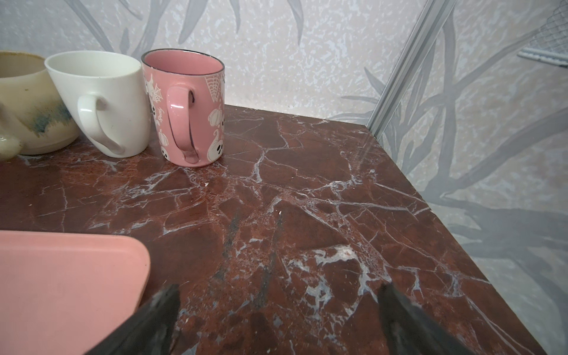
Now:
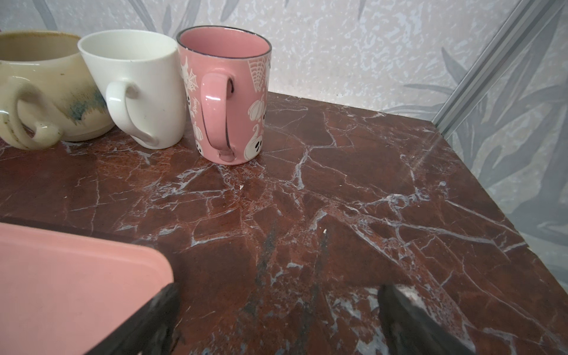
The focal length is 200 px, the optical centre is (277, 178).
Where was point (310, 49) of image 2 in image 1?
[261, 68]
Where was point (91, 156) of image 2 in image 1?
[54, 167]
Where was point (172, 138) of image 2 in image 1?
[137, 146]
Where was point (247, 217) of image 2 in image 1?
[213, 208]
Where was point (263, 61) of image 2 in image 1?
[218, 77]
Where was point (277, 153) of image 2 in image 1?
[237, 156]
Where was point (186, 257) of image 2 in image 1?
[159, 244]
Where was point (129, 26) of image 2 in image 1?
[84, 46]
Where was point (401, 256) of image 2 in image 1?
[340, 224]
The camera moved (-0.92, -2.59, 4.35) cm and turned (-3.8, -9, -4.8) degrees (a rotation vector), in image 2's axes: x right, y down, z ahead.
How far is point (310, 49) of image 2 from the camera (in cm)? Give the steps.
Match in image 1: (261, 68)
Lens distortion: small, but non-square pixels can throw off triangulation
Depth ~ 37.9 cm
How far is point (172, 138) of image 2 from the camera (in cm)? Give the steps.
Match in image 1: (137, 146)
Lens distortion: small
Corrected for the turn = (137, 146) rotated by (3.8, 9, 4.8) degrees = (181, 126)
Disparity in y = 126 - 138 = -12 px
Pixels from centre = 126 - 178 = -52 px
Depth = (focal length * move down - pixels from centre * move ahead) / disparity = (200 * (-2.59) - (-52) * 4.35) / (-12) = (-518 - (-226.2)) / (-12) = -291.8 / (-12) = 24.3 cm
